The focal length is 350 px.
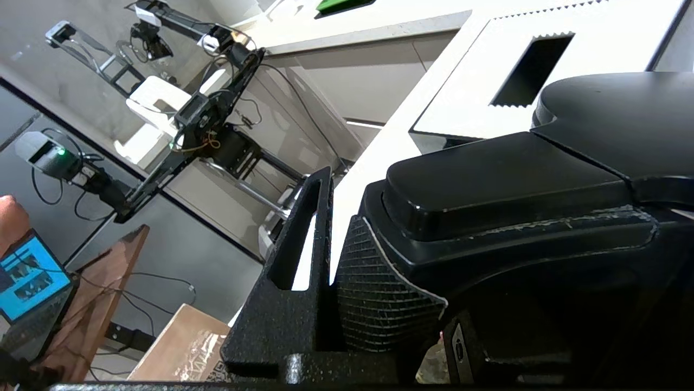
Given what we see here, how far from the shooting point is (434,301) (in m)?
0.066

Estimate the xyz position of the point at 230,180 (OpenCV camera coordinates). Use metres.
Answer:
(-0.435, -0.072, 1.305)

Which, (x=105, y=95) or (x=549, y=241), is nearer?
(x=549, y=241)

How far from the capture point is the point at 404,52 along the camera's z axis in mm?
896

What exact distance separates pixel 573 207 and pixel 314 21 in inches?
49.26

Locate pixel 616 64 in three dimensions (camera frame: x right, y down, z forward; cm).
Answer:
(15.8, -7.9, 20.6)

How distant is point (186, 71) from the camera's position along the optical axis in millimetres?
1863

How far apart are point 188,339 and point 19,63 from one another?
179.8 centimetres

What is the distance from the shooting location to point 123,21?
1621 mm

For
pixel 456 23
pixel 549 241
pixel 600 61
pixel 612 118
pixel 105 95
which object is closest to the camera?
pixel 549 241

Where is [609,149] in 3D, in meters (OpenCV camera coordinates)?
(0.056, -0.011, 0.075)

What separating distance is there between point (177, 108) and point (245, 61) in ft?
1.025

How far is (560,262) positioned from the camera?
0.216 feet

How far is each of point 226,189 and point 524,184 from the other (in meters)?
1.779

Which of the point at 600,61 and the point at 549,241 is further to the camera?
the point at 600,61

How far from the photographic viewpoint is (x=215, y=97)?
1153 millimetres

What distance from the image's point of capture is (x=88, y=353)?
2.612 ft

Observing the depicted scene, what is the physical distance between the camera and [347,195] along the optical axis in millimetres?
503

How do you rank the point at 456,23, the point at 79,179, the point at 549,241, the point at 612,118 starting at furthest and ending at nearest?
1. the point at 79,179
2. the point at 456,23
3. the point at 612,118
4. the point at 549,241

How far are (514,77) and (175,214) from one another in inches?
63.15

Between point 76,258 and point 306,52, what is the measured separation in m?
1.166

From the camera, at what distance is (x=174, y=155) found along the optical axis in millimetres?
1201

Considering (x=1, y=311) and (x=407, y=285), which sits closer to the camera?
(x=407, y=285)
